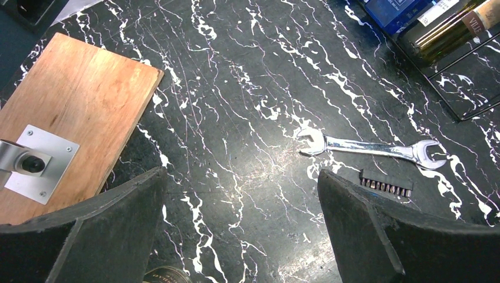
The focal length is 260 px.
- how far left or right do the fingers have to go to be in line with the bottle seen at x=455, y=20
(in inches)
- 11.7 inches to the right or so.
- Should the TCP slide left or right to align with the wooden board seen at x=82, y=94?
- Looks like left.
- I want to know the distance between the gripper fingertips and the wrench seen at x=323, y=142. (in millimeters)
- Around 284 millimeters to the wrench seen at x=323, y=142.
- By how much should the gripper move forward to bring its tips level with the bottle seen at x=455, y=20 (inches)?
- Estimated 10.9 inches.
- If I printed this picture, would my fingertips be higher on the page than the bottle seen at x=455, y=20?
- No.
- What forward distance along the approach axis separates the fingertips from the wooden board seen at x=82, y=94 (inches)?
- About 10.1 inches.
